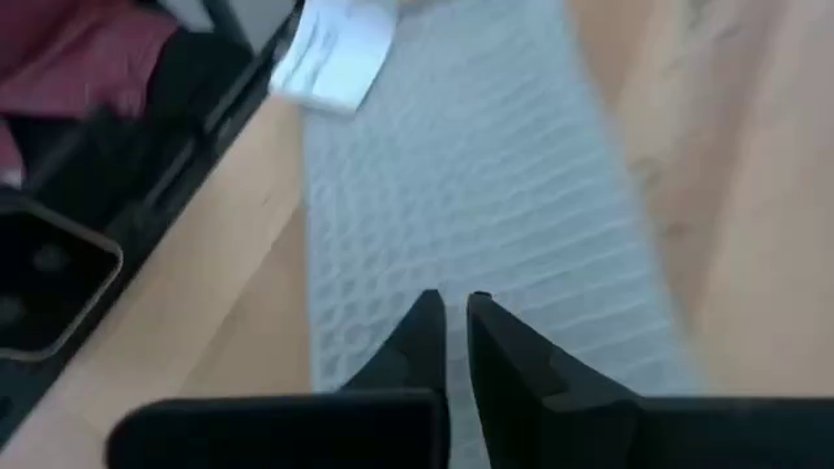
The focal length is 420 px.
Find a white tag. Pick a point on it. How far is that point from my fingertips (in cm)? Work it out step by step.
Where the fingertips would meet: at (463, 306), depth ≈ 10.9 cm
White tag: at (331, 55), depth ≈ 15.9 cm
Ahead = object depth - fingertip depth = 15.9 - 10.9 = 5.0 cm
Right of the fingertips ≈ -4.5 cm
Down from the fingertips ≈ -8.6 cm
Straight-line distance = sqrt(ahead^2 + right^2 + down^2) = sqrt(5.0^2 + (-4.5)^2 + (-8.6)^2) = 10.9 cm
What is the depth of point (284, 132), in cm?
17.8
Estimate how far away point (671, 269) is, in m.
0.136
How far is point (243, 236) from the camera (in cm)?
16.0
